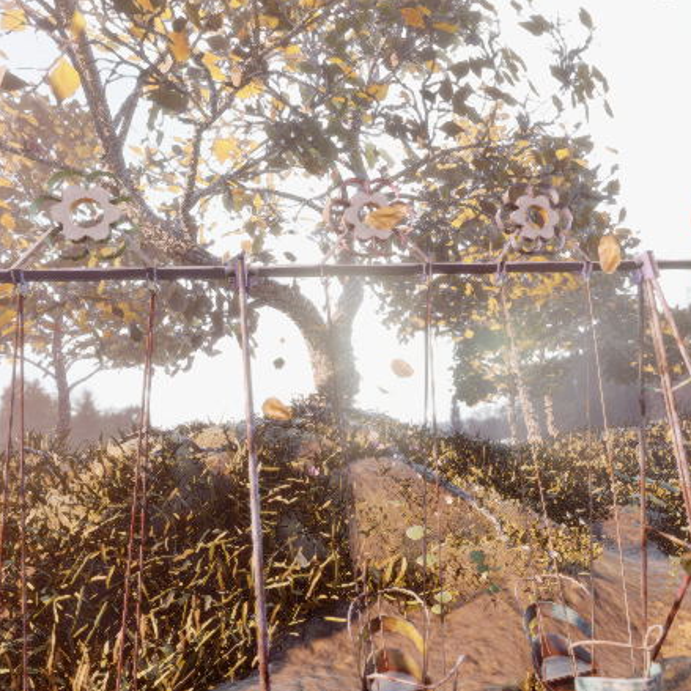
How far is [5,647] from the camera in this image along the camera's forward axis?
9206 mm

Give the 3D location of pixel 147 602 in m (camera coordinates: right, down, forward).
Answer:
(-3.93, 5.16, 10.18)

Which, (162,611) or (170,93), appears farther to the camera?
(170,93)

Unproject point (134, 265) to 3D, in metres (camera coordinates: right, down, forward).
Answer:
(-2.70, -1.02, 6.76)

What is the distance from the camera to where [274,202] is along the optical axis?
32660mm

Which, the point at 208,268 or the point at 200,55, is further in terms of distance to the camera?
the point at 200,55

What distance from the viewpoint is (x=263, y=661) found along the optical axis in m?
4.58

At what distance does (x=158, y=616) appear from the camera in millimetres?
10057

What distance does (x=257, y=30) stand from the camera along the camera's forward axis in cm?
1438

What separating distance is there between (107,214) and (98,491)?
963cm

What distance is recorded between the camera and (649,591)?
11.0 metres

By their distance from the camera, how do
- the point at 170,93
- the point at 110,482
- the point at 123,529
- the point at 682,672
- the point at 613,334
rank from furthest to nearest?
the point at 613,334, the point at 170,93, the point at 110,482, the point at 123,529, the point at 682,672

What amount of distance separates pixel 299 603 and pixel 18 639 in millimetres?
5006

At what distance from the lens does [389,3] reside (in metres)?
15.6

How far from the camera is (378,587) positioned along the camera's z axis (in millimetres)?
10569

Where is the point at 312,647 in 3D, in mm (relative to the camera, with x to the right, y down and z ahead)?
(-612, 5927, 9691)

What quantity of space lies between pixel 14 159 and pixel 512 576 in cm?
4357

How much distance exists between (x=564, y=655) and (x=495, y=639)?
2.03 meters

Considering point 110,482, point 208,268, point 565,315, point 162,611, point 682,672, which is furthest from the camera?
point 565,315

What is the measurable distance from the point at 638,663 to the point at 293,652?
6.46 metres

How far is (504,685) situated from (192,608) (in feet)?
19.4

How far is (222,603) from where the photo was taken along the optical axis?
991 cm
